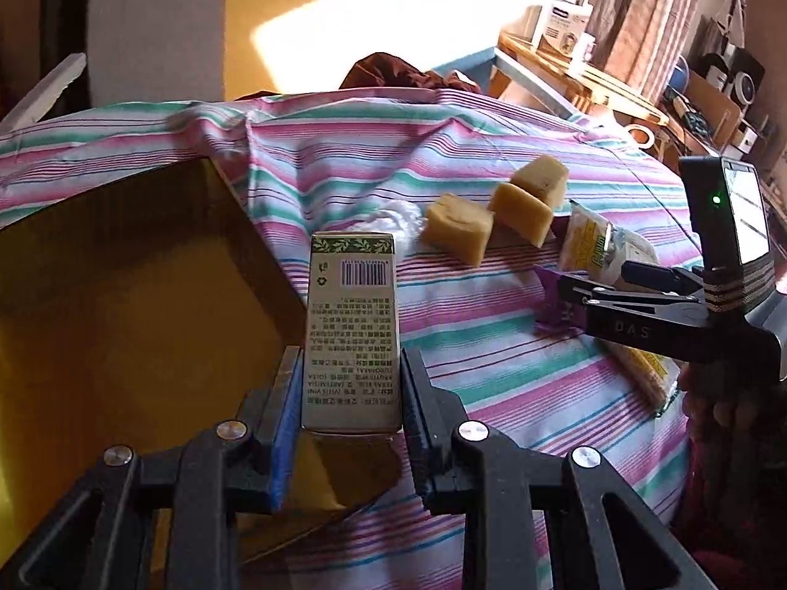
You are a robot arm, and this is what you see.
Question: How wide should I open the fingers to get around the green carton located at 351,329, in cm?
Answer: About 2.8 centimetres, judging by the image.

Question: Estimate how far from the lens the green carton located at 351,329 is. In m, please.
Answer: 0.114 metres.

